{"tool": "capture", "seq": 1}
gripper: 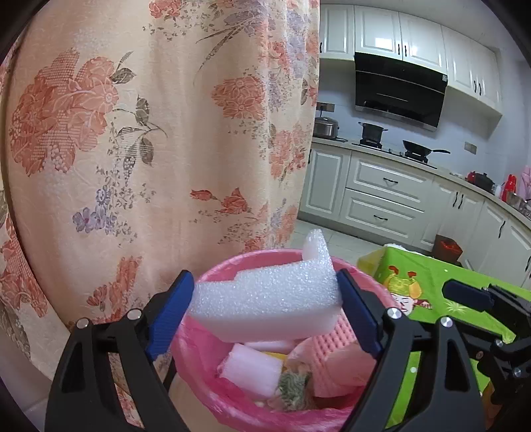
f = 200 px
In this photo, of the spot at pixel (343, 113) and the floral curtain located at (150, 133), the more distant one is the spot at pixel (343, 113).
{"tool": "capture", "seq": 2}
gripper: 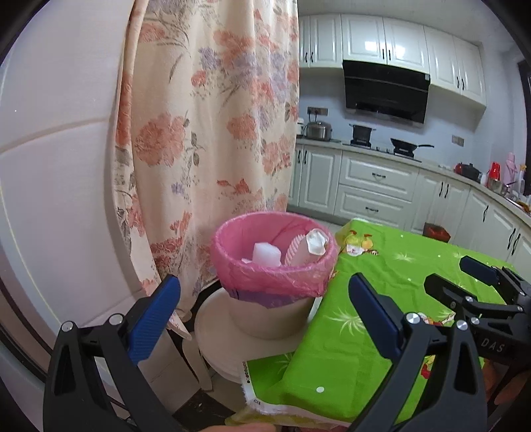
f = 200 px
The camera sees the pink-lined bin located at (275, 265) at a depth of 32.4cm.
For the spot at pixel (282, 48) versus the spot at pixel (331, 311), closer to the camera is the spot at pixel (331, 311).
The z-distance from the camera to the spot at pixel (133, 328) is 6.3cm.
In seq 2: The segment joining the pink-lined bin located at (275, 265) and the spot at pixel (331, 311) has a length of 13.4cm.
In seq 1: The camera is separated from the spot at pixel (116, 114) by 12.6cm.
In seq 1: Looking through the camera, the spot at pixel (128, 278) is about 18.2cm away.
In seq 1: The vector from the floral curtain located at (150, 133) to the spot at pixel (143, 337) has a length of 19.8cm.
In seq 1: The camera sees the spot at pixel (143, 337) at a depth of 6.2cm.
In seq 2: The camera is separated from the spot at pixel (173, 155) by 32.2cm.
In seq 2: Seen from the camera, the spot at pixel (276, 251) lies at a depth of 33.6cm.
